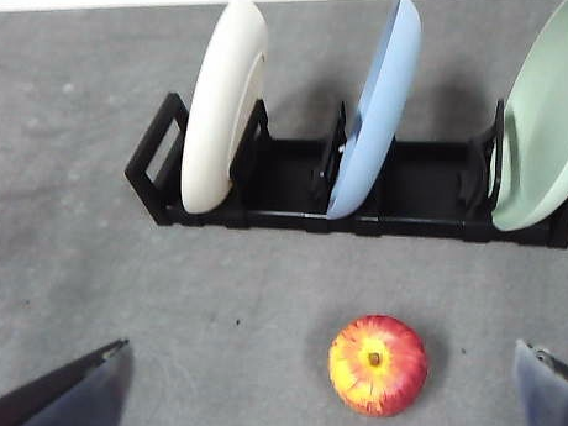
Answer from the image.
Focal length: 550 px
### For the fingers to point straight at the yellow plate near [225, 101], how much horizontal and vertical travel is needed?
left by 8.6cm, up by 2.1cm

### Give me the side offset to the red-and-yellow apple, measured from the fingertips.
right by 2.9cm

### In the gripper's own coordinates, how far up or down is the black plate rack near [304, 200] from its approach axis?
down by 8.7cm

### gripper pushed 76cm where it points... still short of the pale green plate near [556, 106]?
no

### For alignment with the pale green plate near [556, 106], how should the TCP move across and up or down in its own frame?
right by 18.9cm, up by 1.2cm

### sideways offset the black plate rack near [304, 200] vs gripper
left by 3.2cm

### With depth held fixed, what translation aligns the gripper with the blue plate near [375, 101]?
right by 2.9cm, up by 2.6cm

